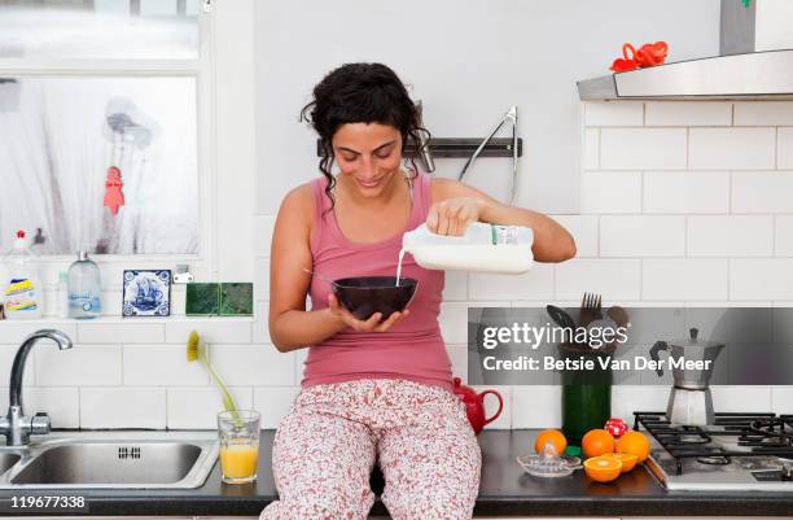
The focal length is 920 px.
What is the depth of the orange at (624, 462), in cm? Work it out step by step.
Opposite edges: (602, 455), (637, 456)
Real size ≈ 7.4 cm
Apparent size = sqrt((637 - 602)^2 + (456 - 455)^2) = 35 px
Distance from the camera = focal length * real size / apparent size = 920 * 7.4 / 35 = 194.5 cm
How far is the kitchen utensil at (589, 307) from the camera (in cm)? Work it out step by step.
Opposite edges: (586, 292), (586, 326)
Real size ≈ 8.5 cm
Apparent size = 326 - 292 = 34 px
Distance from the camera = focal length * real size / apparent size = 920 * 8.5 / 34 = 230.0 cm
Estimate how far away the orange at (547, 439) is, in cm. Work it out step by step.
Opposite edges: (534, 441), (567, 441)
Real size ≈ 7.3 cm
Apparent size = 567 - 534 = 33 px
Distance from the camera = focal length * real size / apparent size = 920 * 7.3 / 33 = 203.5 cm
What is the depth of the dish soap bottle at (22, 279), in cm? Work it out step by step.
Opposite edges: (20, 228), (23, 318)
Real size ≈ 22.6 cm
Apparent size = sqrt((23 - 20)^2 + (318 - 228)^2) = 90 px
Distance from the camera = focal length * real size / apparent size = 920 * 22.6 / 90 = 231.0 cm
